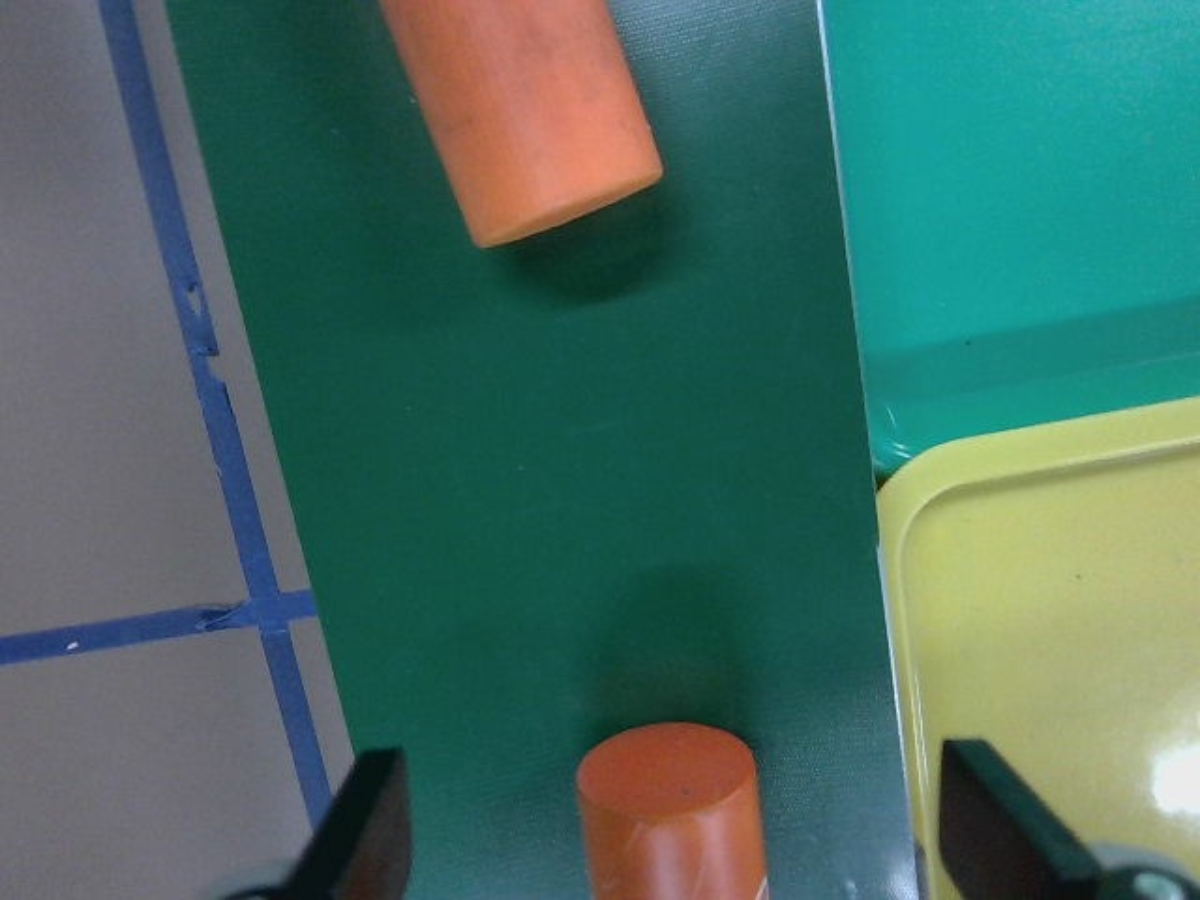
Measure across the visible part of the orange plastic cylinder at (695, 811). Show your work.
Actual size ≈ 4.3 cm
Edges: (582, 811), (758, 811)
Size in pixels = 758 − 582 = 176 px
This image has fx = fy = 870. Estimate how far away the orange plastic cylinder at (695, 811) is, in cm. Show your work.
Distance from the camera = focal length × actual size / size in pixels = 870 × 4.3 / 176 = 21.3 cm
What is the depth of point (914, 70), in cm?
27.3
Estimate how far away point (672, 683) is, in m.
0.236
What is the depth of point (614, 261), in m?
0.213
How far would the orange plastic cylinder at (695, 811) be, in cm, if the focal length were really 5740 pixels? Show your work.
Distance from the camera = focal length × actual size / size in pixels = 5740 × 4.3 / 176 = 140.2 cm
